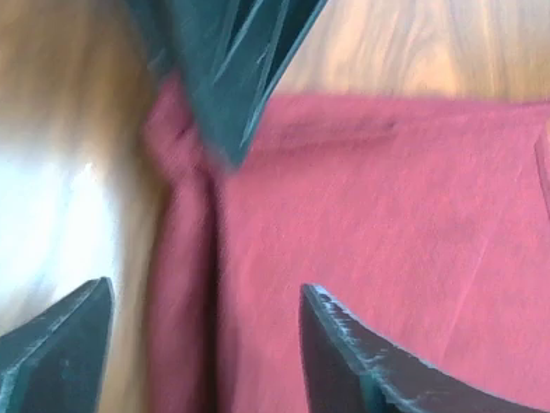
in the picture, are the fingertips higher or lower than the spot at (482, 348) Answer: The fingertips are higher in the picture.
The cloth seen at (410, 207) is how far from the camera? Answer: Estimated at 0.254 meters.
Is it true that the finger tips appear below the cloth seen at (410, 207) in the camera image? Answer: Yes.
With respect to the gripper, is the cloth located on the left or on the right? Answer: Confirmed: right.
